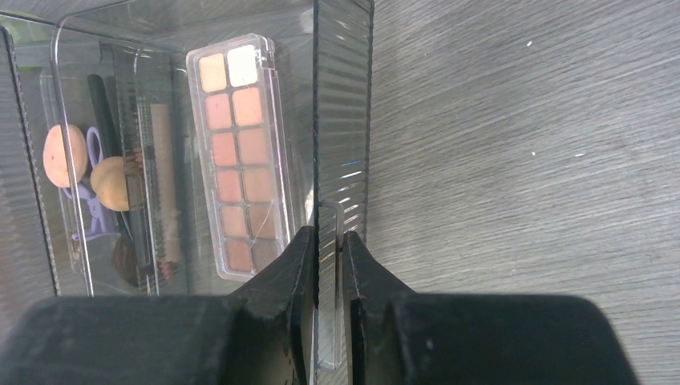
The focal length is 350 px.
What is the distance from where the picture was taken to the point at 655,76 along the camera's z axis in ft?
0.540

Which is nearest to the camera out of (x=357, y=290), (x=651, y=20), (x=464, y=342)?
(x=464, y=342)

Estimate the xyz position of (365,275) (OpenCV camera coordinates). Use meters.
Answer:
(0.008, 0.021, 0.092)

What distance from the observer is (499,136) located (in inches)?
7.71

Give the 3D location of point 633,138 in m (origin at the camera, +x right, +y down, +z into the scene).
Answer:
(0.150, -0.029, 0.173)

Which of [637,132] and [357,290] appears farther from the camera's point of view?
[637,132]

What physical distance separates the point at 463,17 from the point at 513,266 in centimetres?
14.7

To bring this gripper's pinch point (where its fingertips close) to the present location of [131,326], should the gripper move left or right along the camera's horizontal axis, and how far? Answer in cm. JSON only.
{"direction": "left", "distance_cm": 1.6}

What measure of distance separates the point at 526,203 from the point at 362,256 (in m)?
0.135

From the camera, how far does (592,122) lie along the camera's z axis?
0.178 meters

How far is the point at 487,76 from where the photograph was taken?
192 millimetres

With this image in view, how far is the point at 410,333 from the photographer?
0.035m

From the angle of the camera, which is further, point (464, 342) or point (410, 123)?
point (410, 123)

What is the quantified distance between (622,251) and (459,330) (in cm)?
21.1

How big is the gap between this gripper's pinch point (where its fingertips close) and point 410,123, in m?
0.102

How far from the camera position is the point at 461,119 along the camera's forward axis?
20.2 centimetres

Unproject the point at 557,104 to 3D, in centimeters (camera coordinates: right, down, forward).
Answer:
(11.8, -4.9, 18.2)

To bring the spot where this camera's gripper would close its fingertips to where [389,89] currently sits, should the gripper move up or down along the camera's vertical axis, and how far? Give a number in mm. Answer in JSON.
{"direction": "up", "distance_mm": 84}

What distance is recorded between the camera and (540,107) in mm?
185

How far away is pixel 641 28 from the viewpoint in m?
0.163

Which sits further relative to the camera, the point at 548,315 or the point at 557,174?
the point at 557,174

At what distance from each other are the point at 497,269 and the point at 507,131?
84 millimetres

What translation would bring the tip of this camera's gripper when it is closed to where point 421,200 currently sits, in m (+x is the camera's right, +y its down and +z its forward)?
(0.058, -0.016, 0.072)

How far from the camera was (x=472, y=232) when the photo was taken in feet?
0.700

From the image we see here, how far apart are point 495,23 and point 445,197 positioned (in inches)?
3.94

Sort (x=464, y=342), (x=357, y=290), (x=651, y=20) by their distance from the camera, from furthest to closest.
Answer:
(x=651, y=20) > (x=357, y=290) > (x=464, y=342)

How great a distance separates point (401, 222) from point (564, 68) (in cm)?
12.4
